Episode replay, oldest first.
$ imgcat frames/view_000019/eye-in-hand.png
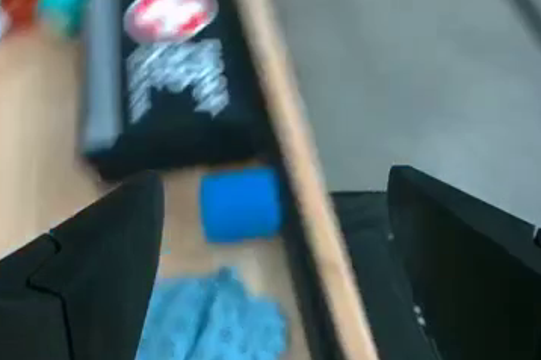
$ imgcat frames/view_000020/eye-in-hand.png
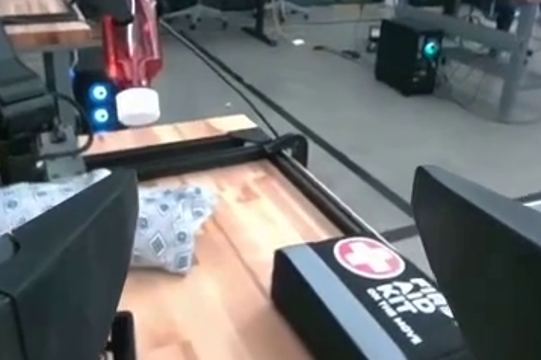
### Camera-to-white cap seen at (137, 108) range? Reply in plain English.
Somewhere near 0.349 meters.

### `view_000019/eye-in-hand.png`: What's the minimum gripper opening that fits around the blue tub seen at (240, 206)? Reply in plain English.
Looks like 0.054 meters.

